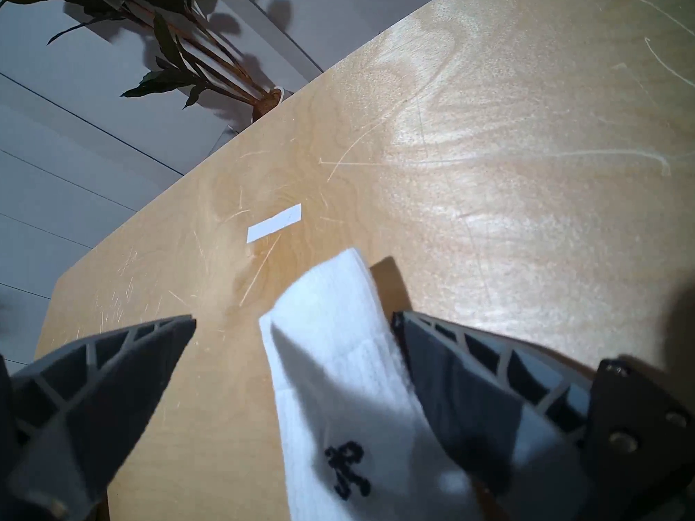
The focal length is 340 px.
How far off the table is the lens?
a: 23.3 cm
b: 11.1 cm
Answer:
b
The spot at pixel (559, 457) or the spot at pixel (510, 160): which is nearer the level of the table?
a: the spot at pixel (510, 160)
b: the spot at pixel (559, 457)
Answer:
a
